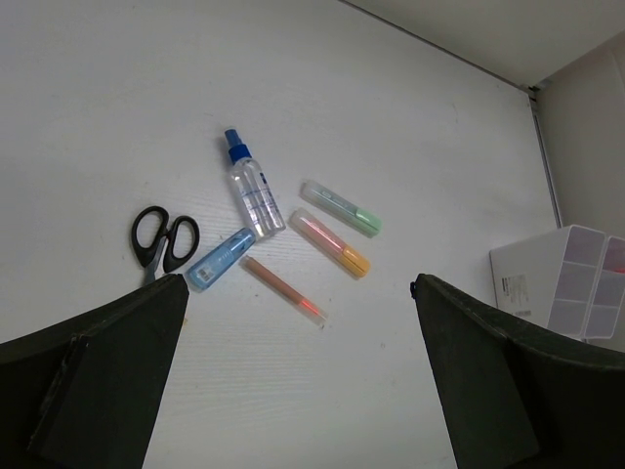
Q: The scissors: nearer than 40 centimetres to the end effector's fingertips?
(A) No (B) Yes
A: B
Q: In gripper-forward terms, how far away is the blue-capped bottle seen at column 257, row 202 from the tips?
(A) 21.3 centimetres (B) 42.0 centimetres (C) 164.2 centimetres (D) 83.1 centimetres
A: A
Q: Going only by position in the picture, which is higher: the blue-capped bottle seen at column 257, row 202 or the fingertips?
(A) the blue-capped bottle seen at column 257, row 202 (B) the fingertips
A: A
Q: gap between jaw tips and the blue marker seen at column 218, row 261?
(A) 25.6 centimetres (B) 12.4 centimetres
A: A
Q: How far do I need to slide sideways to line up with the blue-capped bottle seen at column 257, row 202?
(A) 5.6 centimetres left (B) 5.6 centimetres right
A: A
